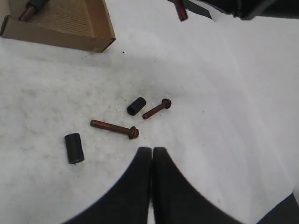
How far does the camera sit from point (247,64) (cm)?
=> 74.8 cm from the camera.
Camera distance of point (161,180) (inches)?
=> 3.3 in or so.
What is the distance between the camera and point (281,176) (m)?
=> Maybe 0.648 m.
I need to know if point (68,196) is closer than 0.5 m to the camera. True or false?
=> True.
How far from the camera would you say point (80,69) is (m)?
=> About 0.352 m from the camera.
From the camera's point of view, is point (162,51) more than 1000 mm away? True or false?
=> False.
